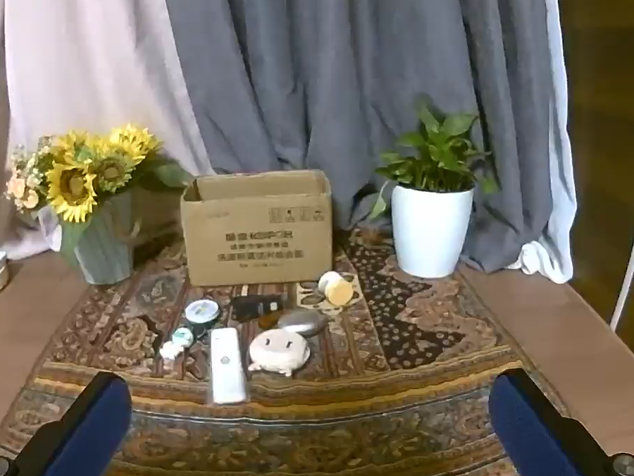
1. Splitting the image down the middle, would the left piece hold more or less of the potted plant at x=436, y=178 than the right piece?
less
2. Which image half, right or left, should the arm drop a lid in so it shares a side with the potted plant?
right
